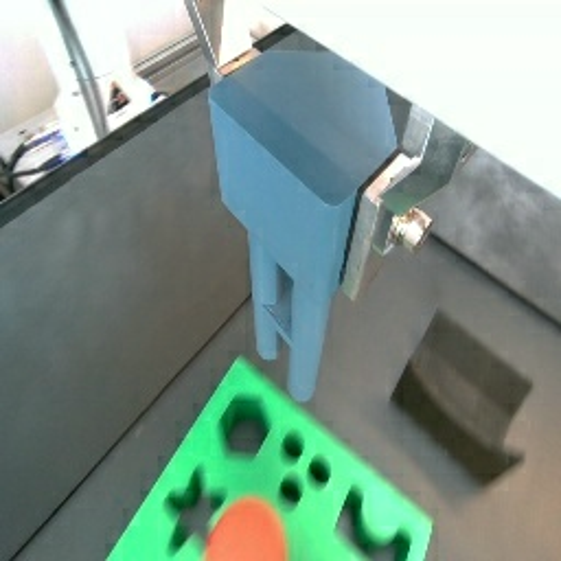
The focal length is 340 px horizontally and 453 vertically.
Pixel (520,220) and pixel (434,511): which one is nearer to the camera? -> pixel (434,511)
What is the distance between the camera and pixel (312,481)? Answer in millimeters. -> 362 millimetres
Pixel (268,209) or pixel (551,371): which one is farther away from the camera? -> pixel (551,371)
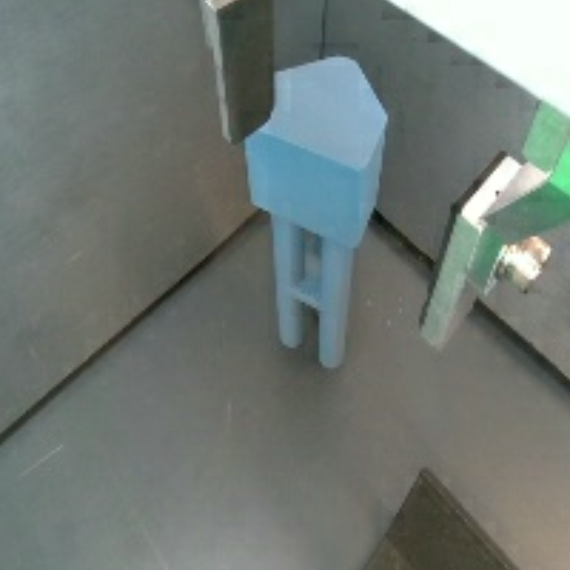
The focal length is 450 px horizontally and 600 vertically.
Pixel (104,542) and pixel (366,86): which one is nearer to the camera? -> pixel (366,86)
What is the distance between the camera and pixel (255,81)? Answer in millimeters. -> 159 millimetres
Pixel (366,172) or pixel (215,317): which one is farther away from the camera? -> pixel (215,317)
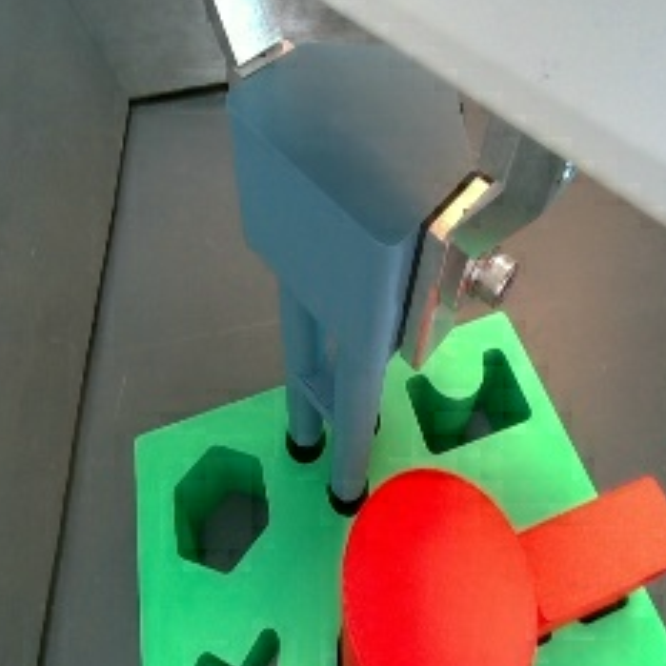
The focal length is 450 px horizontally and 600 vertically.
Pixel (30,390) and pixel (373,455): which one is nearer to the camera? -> pixel (373,455)
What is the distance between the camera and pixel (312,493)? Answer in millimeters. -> 233 millimetres
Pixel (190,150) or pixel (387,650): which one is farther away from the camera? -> pixel (190,150)
